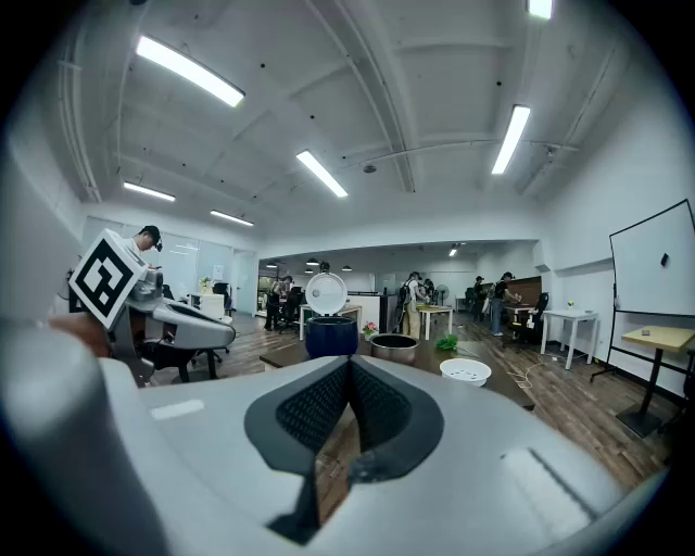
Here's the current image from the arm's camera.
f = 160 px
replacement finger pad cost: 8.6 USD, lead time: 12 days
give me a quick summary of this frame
A fisheye view past a grey gripper with dark ridged fingers shows a dark table with an open-lidded blue pot, a metallic pot and a white bowl with holes, with several people working at tables in a white-ceilinged room behind.

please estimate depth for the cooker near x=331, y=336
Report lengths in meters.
0.75 metres

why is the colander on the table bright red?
It isn't red, the colander-like bowl with holes is white.

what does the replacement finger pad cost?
The replacement finger pad costs 8.6 USD.

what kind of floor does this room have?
It has a wood-look plank floor in brown and grey tones.

